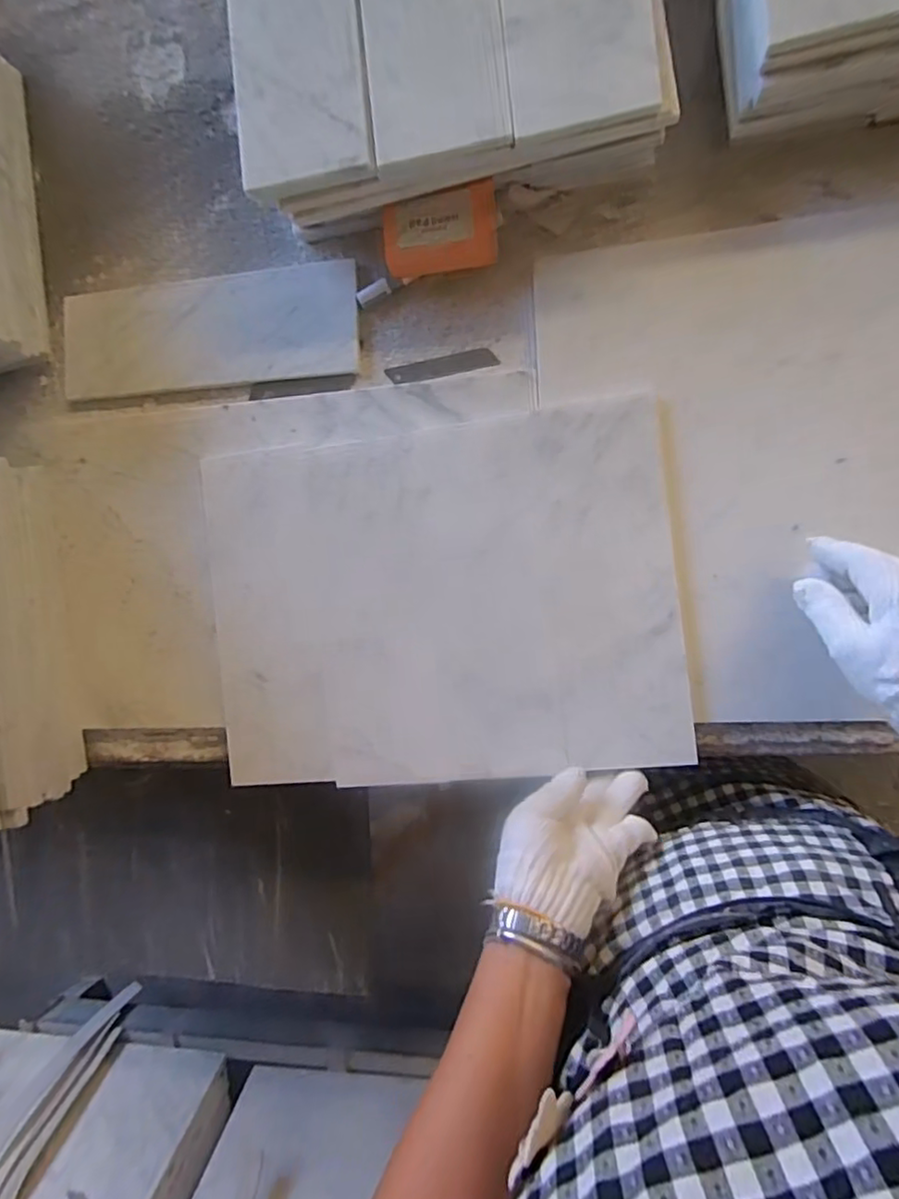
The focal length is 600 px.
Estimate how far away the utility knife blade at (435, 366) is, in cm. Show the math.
Opposite edges: (387, 378), (495, 355)
Physical size ~ 9.7 cm
Size in pixels = sqrt((495 - 387)**2 + (378 - 355)**2) = 110 px
Distance from the camera = focal length * physical size / size in pixels = 600 * 9.7 / 110 = 52.9 cm
